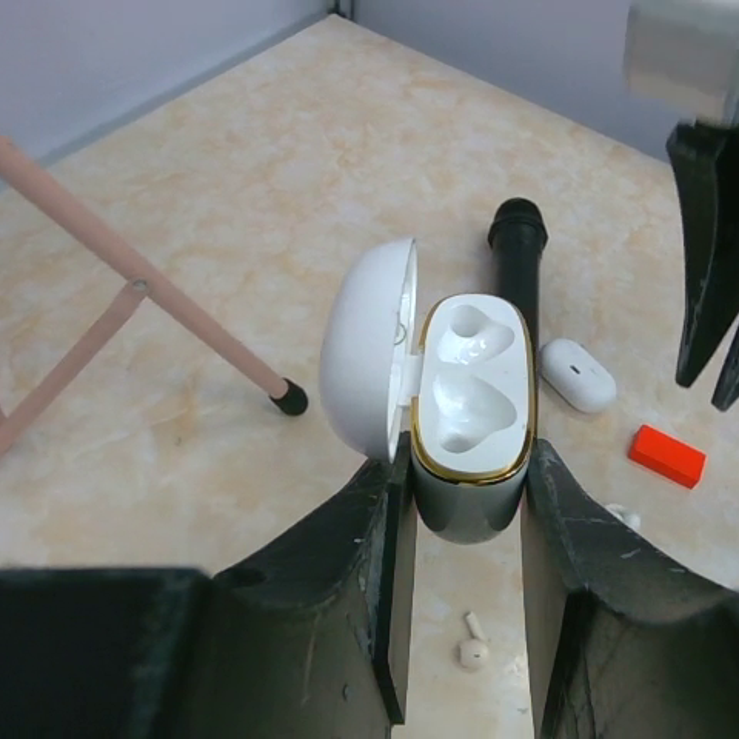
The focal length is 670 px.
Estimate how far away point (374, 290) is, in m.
0.122
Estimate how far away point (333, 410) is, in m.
0.118
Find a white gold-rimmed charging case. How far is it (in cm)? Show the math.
Position in the image: (453, 373)
Endpoints: (342, 285), (524, 471)
Apparent span = sqrt((524 - 342)**2 + (471 - 285)**2) = 260 px
True span ~ 4.8 cm
Depth = focal length * true span / apparent span = 670 * 4.8 / 260 = 12.4 cm
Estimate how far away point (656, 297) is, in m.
0.592
